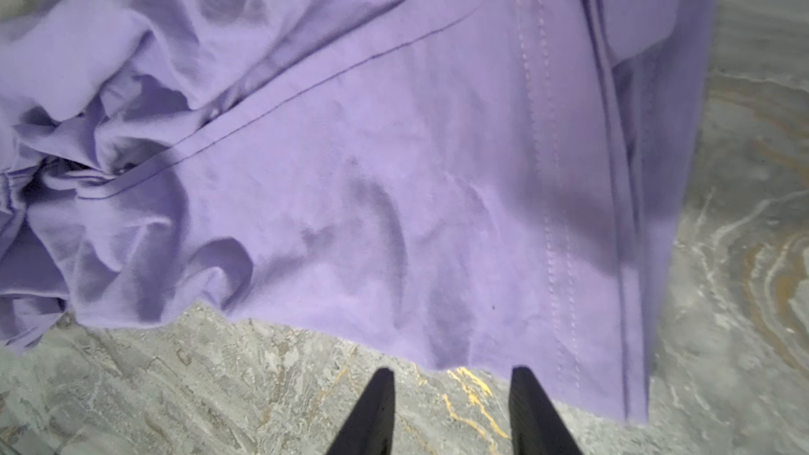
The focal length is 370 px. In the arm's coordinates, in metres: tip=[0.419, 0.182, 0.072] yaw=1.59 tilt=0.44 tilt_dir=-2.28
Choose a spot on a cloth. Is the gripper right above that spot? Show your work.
Cloth: at (357, 127)
Where the gripper would land: (502, 297)
Gap right in the image ≈ -0.058 m
Gap up in the image ≈ 0.060 m
Image right, in the arm's axes = (cos(yaw), sin(yaw)) = (cos(1.59), sin(1.59)) = (-0.019, 1.000)
Image up, in the arm's axes = (-sin(yaw), cos(yaw)) = (-1.000, -0.019)
Move = gap right × image right + gap up × image up = -0.058 × (-0.019, 1.000) + 0.060 × (-1.000, -0.019) = (-0.059, -0.059) m
Goal = tip + move = (0.419, 0.182) + (-0.059, -0.059) = (0.360, 0.123) m
Distance to move = √((-0.059)² + (-0.059)²) = 0.083 m
Lined up (within 0.02 m)? 0.083 ≥ 0.02, so no
